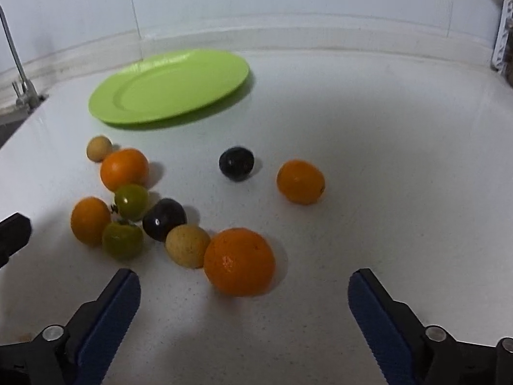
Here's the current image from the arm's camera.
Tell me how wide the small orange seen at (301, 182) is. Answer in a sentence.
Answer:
The width across the small orange seen at (301, 182) works out to 3.6 centimetres.
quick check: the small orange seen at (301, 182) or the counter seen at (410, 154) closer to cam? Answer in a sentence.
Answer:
Comparing how far the small orange seen at (301, 182) and the counter are from the camera, the nearer is the small orange.
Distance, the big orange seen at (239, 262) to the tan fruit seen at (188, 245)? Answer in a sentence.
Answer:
Going straight from the big orange seen at (239, 262) to the tan fruit covers 3.8 centimetres.
